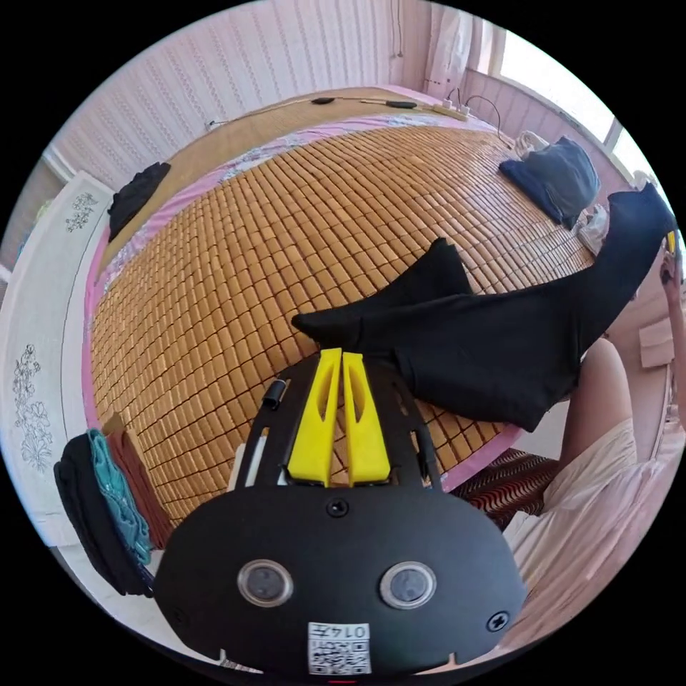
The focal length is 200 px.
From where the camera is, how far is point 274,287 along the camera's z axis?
30.5 cm

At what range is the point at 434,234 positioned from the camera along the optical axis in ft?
1.025

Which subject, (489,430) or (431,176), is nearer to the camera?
(489,430)

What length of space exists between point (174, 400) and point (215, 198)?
1.673ft

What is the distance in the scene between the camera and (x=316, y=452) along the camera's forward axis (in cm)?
6.6

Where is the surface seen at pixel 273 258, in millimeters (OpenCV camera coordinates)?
(-125, -158, 318)

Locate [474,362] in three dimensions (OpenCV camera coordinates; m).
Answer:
(0.186, 0.019, 0.254)

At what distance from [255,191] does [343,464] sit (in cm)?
58.7

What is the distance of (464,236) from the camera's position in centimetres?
30.7

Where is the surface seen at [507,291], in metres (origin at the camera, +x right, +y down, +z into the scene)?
(0.286, -0.101, 0.277)

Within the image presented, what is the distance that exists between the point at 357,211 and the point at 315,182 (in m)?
0.144

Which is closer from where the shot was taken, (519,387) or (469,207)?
(519,387)

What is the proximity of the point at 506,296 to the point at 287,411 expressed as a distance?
1.211 feet

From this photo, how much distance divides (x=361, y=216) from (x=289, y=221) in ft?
0.459

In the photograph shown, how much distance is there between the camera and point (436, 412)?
25.1 centimetres

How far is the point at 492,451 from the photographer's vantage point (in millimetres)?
243

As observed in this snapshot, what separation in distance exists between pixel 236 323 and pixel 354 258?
8.61 inches

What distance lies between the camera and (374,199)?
336 millimetres

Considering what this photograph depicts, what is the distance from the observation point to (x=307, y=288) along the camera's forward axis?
302mm

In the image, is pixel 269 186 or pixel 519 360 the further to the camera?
pixel 269 186

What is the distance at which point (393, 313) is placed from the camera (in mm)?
280
